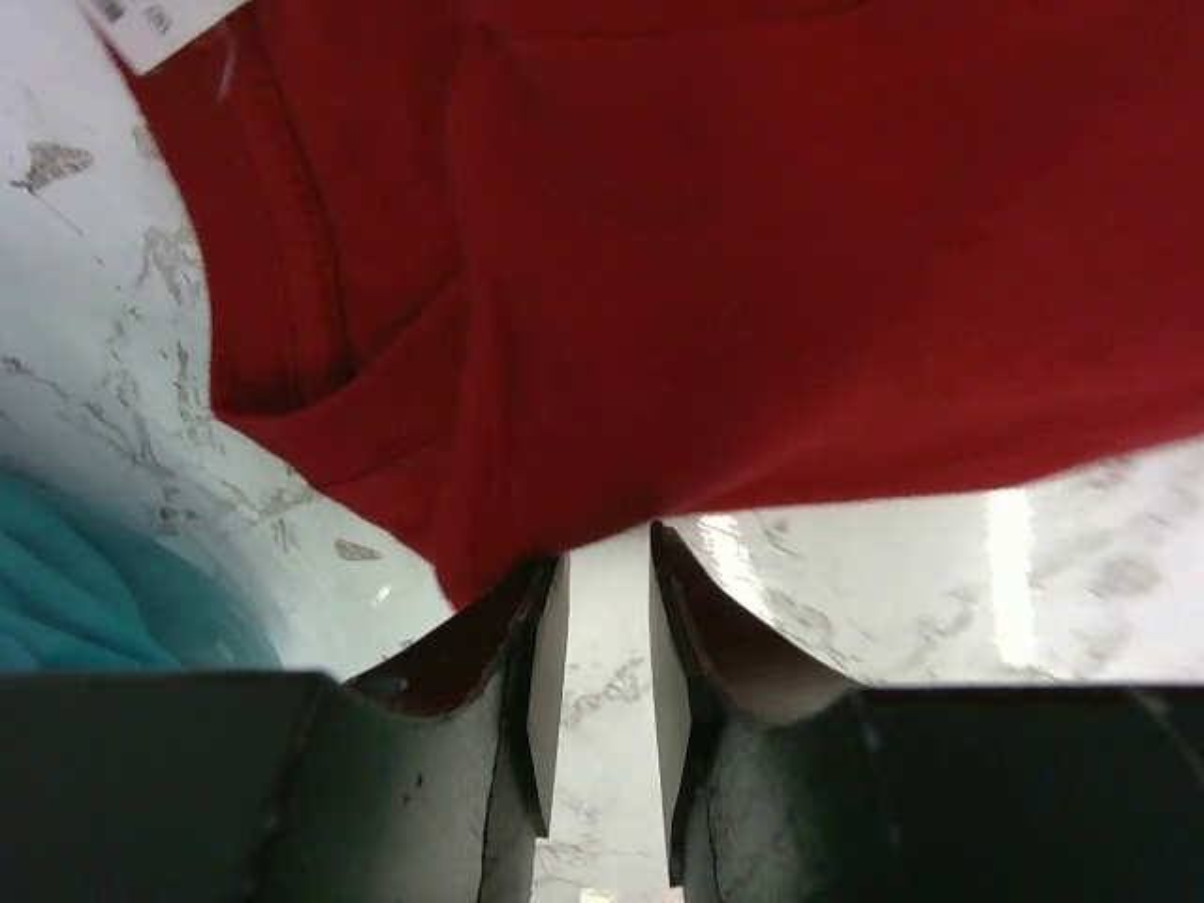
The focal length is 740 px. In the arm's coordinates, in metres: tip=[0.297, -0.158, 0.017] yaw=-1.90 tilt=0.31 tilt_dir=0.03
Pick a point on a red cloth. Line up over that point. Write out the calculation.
Red cloth: at (570, 271)
Where the gripper would land: (604, 546)
Error right in the image ≈ -0.005 m
Error up in the image ≈ 0.056 m
Image right, in the arm's axes = (cos(yaw), sin(yaw)) = (cos(-1.90), sin(-1.90)) = (-0.323, -0.946)
Image up, in the arm's axes = (-sin(yaw), cos(yaw)) = (0.946, -0.323)
Move = error right × image right + error up × image up = -0.005 × (-0.323, -0.946) + 0.056 × (0.946, -0.323) = (0.055, -0.013) m
Target = tip + move = (0.297, -0.158) + (0.055, -0.013) = (0.352, -0.171) m
Length of the move = √(0.055² + (-0.013)²) = 0.057 m
Lined up to begin with (within 0.02 m)? 0.057 ≥ 0.02, so no
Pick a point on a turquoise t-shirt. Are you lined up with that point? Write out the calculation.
Turquoise t-shirt: at (95, 597)
Where the gripper would land: (604, 546)
Error right in the image ≈ -0.107 m
Error up in the image ≈ -0.012 m
Image right, in the arm's axes = (cos(yaw), sin(yaw)) = (cos(-1.90), sin(-1.90)) = (-0.323, -0.946)
Image up, in the arm's axes = (-sin(yaw), cos(yaw)) = (0.946, -0.323)
Move = error right × image right + error up × image up = -0.107 × (-0.323, -0.946) + (-0.012) × (0.946, -0.323) = (0.023, 0.105) m
Target = tip + move = (0.297, -0.158) + (0.023, 0.105) = (0.320, -0.053) m
Length of the move = √(0.023² + 0.105²) = 0.107 m
Lined up (within 0.02 m)? 0.107 ≥ 0.02, so no
